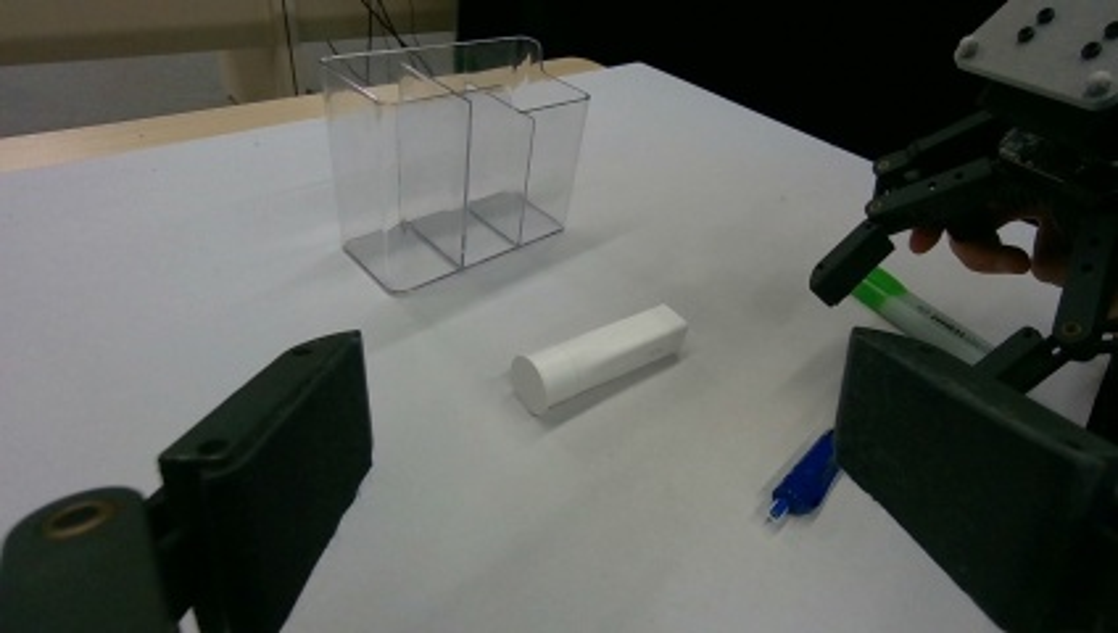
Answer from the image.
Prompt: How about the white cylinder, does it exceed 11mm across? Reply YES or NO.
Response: YES.

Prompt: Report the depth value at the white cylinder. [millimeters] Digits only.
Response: 252

